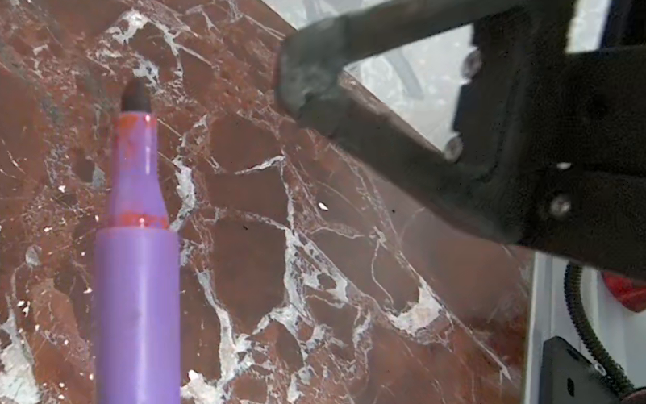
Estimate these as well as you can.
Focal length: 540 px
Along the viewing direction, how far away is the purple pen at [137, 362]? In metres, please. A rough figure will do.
0.08 m.
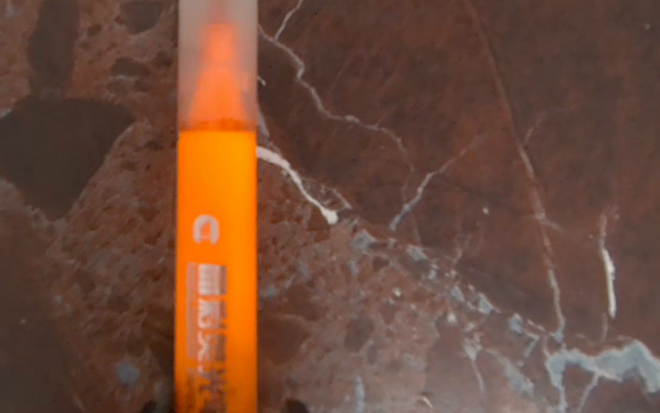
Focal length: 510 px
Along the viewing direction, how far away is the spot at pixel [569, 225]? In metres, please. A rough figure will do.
0.12 m.
